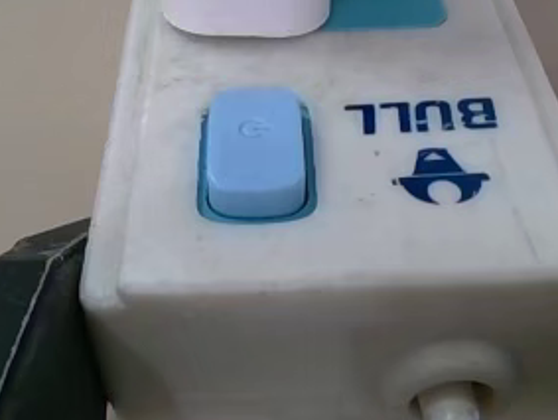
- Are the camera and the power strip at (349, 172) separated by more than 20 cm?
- No.
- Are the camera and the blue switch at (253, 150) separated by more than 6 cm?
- Yes.
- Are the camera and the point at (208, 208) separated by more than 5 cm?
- Yes.
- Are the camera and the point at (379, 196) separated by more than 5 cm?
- Yes.
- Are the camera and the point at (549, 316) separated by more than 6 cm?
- Yes.
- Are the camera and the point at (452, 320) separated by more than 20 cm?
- No.
